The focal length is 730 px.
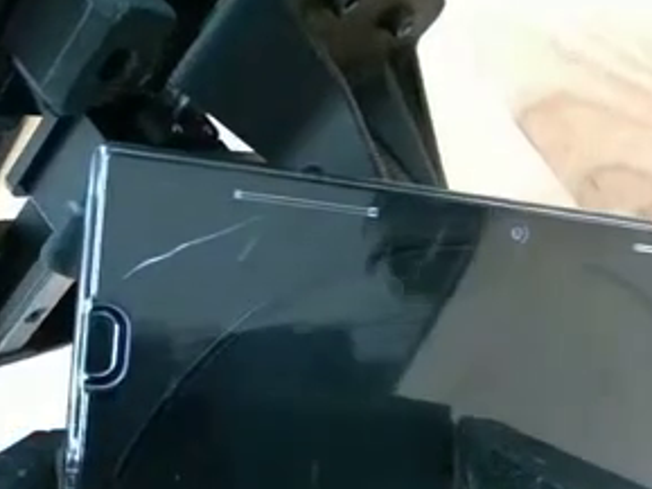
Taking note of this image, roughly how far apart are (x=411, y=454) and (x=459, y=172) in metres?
0.106

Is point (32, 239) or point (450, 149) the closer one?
point (32, 239)

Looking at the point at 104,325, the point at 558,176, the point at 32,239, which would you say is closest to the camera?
the point at 104,325

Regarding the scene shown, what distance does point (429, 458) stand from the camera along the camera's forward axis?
103mm

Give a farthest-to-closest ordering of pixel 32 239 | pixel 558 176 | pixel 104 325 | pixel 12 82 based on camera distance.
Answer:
pixel 558 176, pixel 32 239, pixel 12 82, pixel 104 325

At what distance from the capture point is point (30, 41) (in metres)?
0.103

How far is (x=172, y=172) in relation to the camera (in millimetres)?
94

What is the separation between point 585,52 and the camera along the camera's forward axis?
0.176 metres

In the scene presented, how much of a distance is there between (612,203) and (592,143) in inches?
0.58

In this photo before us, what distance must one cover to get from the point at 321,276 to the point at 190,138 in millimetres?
33

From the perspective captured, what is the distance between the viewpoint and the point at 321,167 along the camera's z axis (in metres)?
0.107

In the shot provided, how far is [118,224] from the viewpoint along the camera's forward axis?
90 millimetres

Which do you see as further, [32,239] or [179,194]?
[32,239]

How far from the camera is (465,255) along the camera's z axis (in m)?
0.107

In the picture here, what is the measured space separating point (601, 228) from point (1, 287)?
11.5 centimetres

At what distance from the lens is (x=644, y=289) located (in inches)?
4.63

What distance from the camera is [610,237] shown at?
116mm

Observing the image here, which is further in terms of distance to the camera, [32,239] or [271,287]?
[32,239]

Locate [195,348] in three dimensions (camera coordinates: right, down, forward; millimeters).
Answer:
(-17, 13, 92)

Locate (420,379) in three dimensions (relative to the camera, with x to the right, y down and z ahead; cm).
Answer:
(1.3, 1.9, 10.3)

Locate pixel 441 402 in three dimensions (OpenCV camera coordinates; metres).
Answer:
(0.015, 0.022, 0.104)

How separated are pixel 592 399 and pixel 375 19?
0.064 metres

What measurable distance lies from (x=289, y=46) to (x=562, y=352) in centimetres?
5.8
